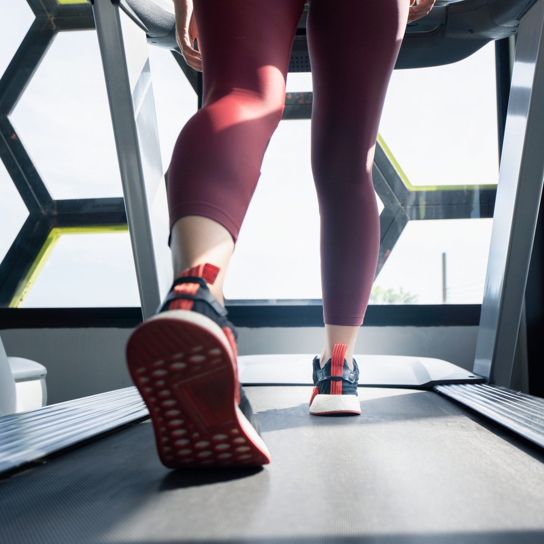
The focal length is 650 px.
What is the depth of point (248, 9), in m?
0.94
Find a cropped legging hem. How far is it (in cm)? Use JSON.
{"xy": [203, 212], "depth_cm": 83.7}
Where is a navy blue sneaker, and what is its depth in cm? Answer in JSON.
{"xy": [195, 378], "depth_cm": 75.1}
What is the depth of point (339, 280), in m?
1.23
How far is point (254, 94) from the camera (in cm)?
92.7
